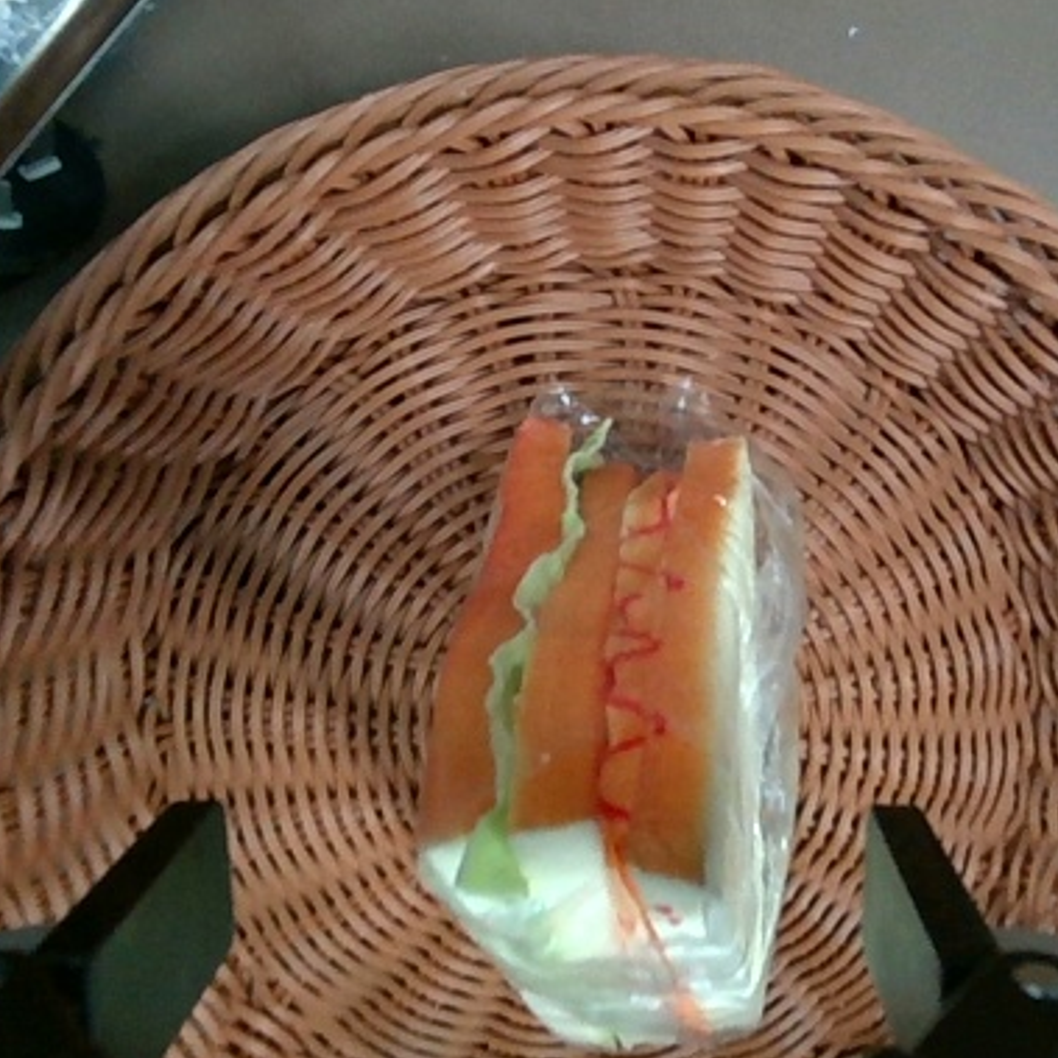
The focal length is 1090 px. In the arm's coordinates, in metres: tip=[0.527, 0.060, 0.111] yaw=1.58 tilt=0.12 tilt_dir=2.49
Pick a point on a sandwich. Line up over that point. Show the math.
Sandwich: pixel (615, 718)
Where the gripper would land: (555, 824)
Error right in the image ≈ 0.009 m
Error up in the image ≈ 0.018 m
Image right, in the arm's axes = (cos(yaw), sin(yaw)) = (cos(1.58), sin(1.58)) = (-0.009, 1.000)
Image up, in the arm's axes = (-sin(yaw), cos(yaw)) = (-1.000, -0.009)
Move = error right × image right + error up × image up = 0.009 × (-0.009, 1.000) + 0.018 × (-1.000, -0.009) = (-0.018, 0.009) m
Target = tip + move = (0.527, 0.060) + (-0.018, 0.009) = (0.509, 0.069) m
Distance to move = √((-0.018)² + 0.009²) = 0.02012 m
Already lined up (within 0.02 m)? 0.02012 ≥ 0.02, so no
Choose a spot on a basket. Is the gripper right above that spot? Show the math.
Basket: pixel (185, 520)
Where the gripper would land: (555, 824)
Error right in the image ≈ -0.084 m
Error up in the image ≈ 0.038 m
Image right, in the arm's axes = (cos(yaw), sin(yaw)) = (cos(1.58), sin(1.58)) = (-0.009, 1.000)
Image up, in the arm's axes = (-sin(yaw), cos(yaw)) = (-1.000, -0.009)
Move = error right × image right + error up × image up = -0.084 × (-0.009, 1.000) + 0.038 × (-1.000, -0.009) = (-0.037, -0.084) m
Target = tip + move = (0.527, 0.060) + (-0.037, -0.084) = (0.490, -0.024) m
Distance to move = √((-0.037)² + (-0.084)²) = 0.092 m
Lined up (within 0.02 m)? 0.092 ≥ 0.02, so no
